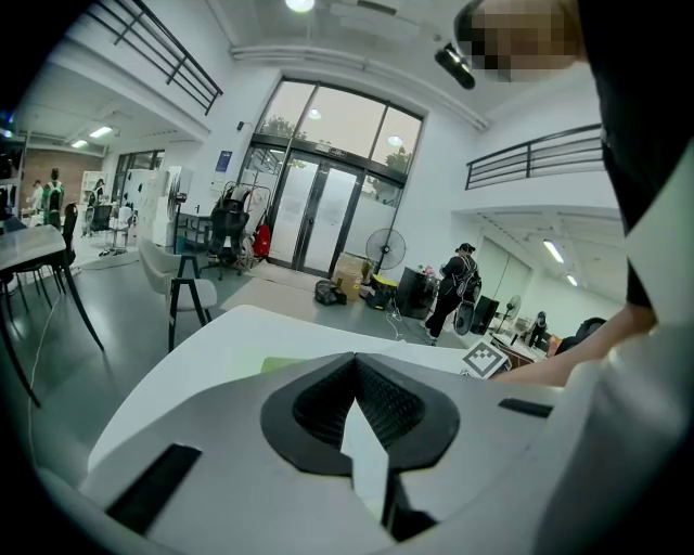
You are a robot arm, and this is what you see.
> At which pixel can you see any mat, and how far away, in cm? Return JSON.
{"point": [273, 363], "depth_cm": 27}
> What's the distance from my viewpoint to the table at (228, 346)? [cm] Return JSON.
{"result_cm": 32}
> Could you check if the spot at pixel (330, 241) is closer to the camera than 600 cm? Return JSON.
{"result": true}
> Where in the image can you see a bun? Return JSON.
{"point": null}
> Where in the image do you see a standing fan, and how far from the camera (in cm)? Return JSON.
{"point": [382, 252], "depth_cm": 308}
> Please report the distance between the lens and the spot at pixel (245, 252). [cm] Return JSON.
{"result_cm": 264}
